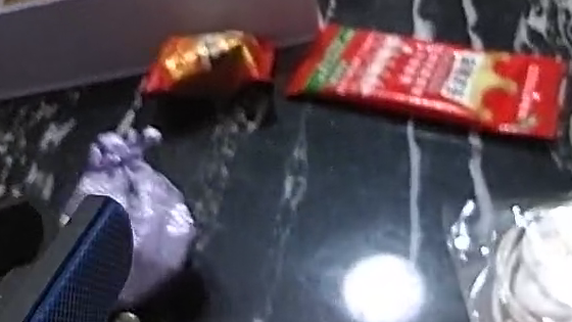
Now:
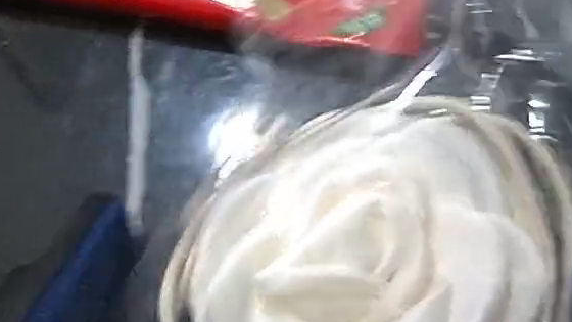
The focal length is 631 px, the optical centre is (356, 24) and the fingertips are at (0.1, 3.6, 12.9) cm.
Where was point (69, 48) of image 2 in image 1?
[371, 127]
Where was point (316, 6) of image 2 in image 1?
[505, 115]
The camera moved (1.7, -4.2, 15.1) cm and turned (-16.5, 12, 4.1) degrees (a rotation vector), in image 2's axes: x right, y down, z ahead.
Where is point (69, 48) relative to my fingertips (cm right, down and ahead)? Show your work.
Same point in image 1: (371, 127)
Lens distortion: too large to triangulate
Estimated depth ~ 14.6 cm
Right of the camera ~ -7.2 cm
Down from the camera ~ 0.6 cm
Offset = (right, down, depth) - fingertips = (-7.2, 0.6, 14.6) - (0.1, 3.6, 12.9) = (-7.3, -3.0, 1.7) cm
Is that point where the fingertips would close? no
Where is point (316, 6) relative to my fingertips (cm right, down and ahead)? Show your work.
Same point in image 1: (505, 115)
Lens distortion: small
Corrected for the turn = (505, 115) rotated by (16.5, -12, -4.1) degrees = (369, -74)
Parallax in y = -74 - 6 = -80 px
Pixels from centre = -74 - 24 = -98 px
Depth = (focal length * move down - pixels from centre * move ahead) / parallax = (631 * (-4.2) - (-98) * 15.1) / (-80) = (-2650.2 - (-1479.8)) / (-80) = -1170.4 / (-80) = 14.6 cm
Right of the camera = (x - centre x) * depth / focal length = (316 - 356) * 14.6 / 631 = -0.9 cm
Down from the camera = (y - centre y) * depth / focal length = (6 - 24) * 14.6 / 631 = -0.4 cm
Offset = (right, down, depth) - fingertips = (-0.9, -0.4, 14.6) - (0.1, 3.6, 12.9) = (-1.0, -4.0, 1.7) cm
Is that point where the fingertips would close? no
